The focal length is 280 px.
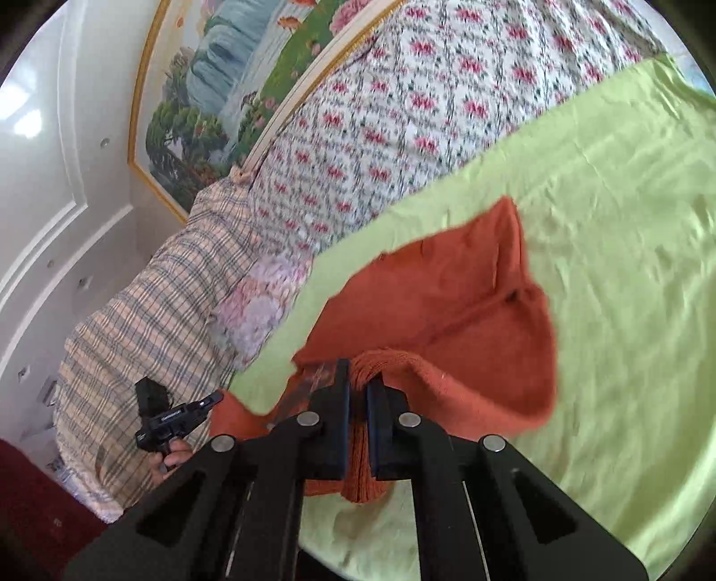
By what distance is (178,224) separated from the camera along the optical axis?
61.83 inches

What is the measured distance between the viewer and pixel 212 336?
2.706ft

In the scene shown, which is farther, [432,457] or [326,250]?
[326,250]

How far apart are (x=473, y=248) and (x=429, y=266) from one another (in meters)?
0.10

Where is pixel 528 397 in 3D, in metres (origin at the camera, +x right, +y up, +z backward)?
(0.122, -0.073, -0.156)

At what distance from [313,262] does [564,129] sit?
81.6 centimetres

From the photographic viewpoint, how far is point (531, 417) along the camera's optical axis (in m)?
0.14

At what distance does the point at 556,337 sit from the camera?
17.2 cm

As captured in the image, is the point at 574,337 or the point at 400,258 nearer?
the point at 574,337

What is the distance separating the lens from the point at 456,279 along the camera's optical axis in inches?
14.23

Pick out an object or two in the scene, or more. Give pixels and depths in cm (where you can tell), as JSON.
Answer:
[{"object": "green sheet", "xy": [604, 224]}, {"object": "plaid cover", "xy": [157, 322], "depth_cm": 66.2}]

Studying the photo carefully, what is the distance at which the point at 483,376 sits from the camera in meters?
0.21

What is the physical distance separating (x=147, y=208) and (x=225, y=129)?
4.380 ft

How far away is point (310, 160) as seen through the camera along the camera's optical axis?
2.177 ft

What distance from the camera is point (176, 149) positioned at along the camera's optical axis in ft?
3.71

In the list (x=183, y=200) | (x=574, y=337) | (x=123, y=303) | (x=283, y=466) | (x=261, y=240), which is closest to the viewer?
(x=283, y=466)

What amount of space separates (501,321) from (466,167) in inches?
16.14

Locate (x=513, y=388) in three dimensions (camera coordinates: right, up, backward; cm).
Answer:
(11.8, -7.0, -17.2)
